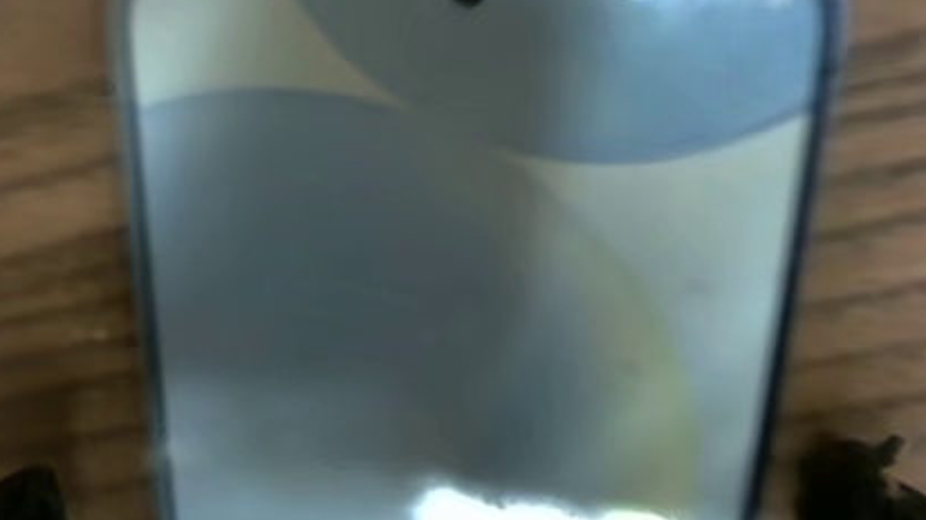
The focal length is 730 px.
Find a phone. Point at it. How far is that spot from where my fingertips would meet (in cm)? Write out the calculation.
Where the fingertips would meet: at (411, 507), depth ~ 9.5 cm
Phone: at (474, 128), depth ~ 7.7 cm
Ahead = object depth - fingertip depth = 7.7 - 9.5 = -1.8 cm
Right of the fingertips ~ 0.7 cm
Down from the fingertips ~ -4.7 cm
Distance = sqrt(ahead**2 + right**2 + down**2) = sqrt((-1.8)**2 + 0.7**2 + (-4.7)**2) = 5.1 cm
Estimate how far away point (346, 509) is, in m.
0.09
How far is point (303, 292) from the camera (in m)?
0.08
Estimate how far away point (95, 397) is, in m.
0.10
